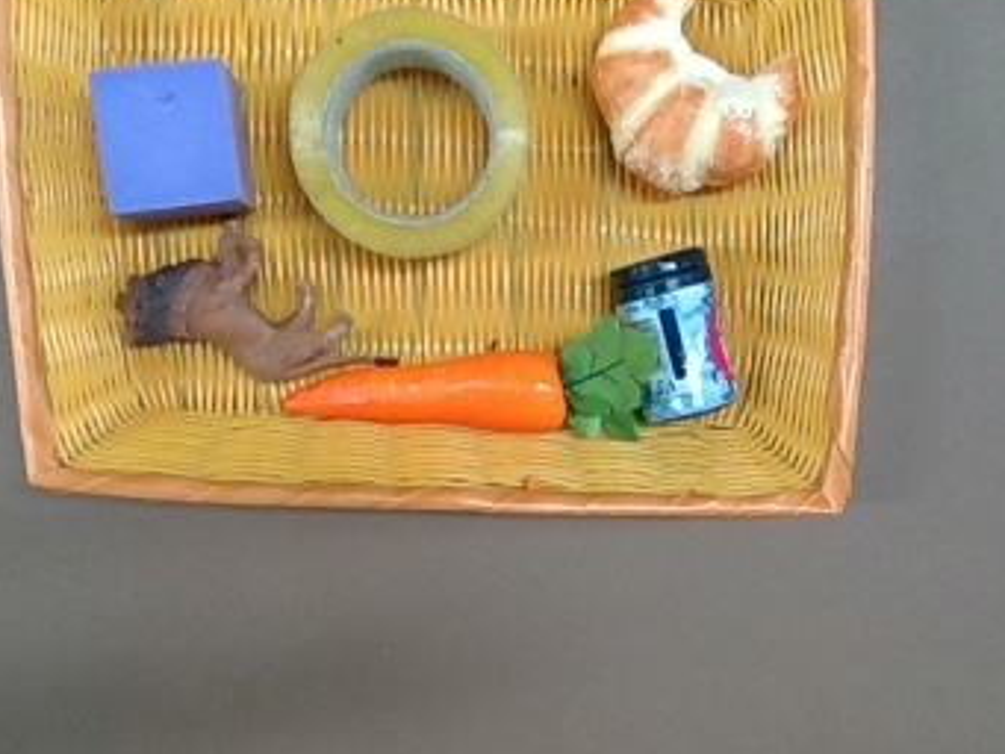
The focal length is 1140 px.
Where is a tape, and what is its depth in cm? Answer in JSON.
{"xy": [408, 36], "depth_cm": 52.5}
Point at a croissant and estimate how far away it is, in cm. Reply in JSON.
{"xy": [697, 125], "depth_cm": 52.8}
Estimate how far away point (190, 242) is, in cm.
57.0
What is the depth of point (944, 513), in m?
0.614
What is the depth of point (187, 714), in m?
0.617
